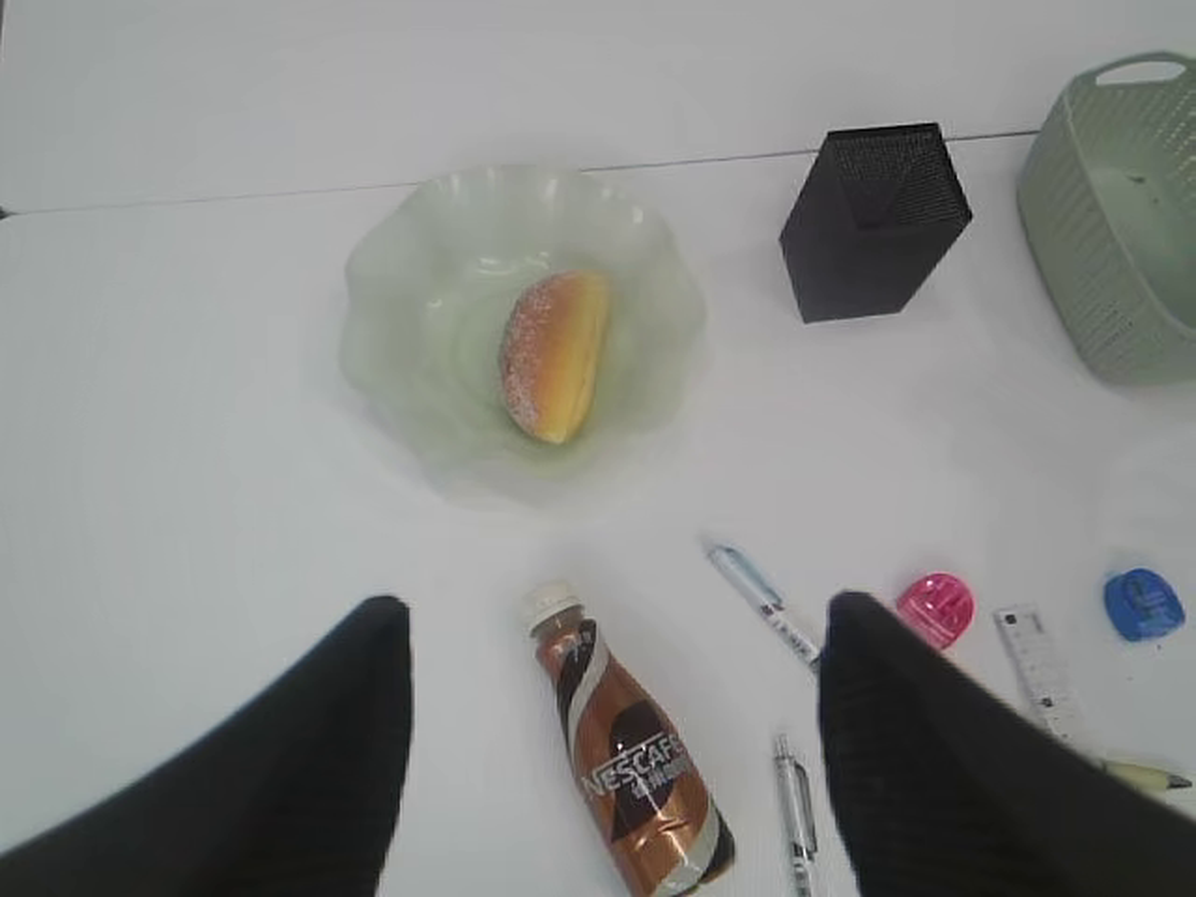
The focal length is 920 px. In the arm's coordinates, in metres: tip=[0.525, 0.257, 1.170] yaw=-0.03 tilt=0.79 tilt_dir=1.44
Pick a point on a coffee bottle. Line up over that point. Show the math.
Coffee bottle: pixel (626, 767)
Going straight down, the gripper lands at: (523, 788)
Offset right in the image ≈ 0.049 m
Offset up in the image ≈ 0.008 m
Image right, in the arm's axes = (cos(yaw), sin(yaw)) = (cos(-0.03), sin(-0.03)) = (1.000, -0.030)
Image up, in the arm's axes = (-sin(yaw), cos(yaw)) = (0.030, 1.000)
Move = offset right · image right + offset up · image up = 0.049 · (1.000, -0.030) + 0.008 · (0.030, 1.000) = (0.049, 0.007) m
Target = tip + move = (0.525, 0.257) + (0.049, 0.007) = (0.574, 0.264) m
Length of the move = √(0.049² + 0.007²) = 0.049 m
Already lined up (within 0.02 m)? 0.049 ≥ 0.02, so no
